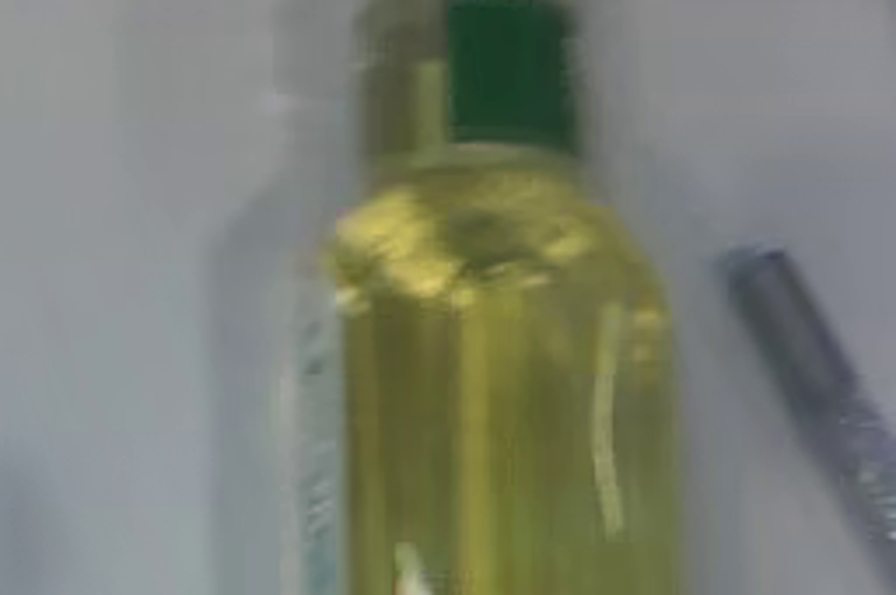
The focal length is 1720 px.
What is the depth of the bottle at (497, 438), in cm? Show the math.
Physical size ≈ 6.2 cm
Edge pixels: (305, 447), (679, 431)
Apparent size = √((679 − 305)² + (447 − 431)²) = 374 px
Depth = focal length × physical size / apparent size = 1720 × 6.2 / 374 = 28.5 cm
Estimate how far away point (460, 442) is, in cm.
27.6
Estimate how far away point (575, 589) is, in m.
0.279
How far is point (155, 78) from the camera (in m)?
0.326
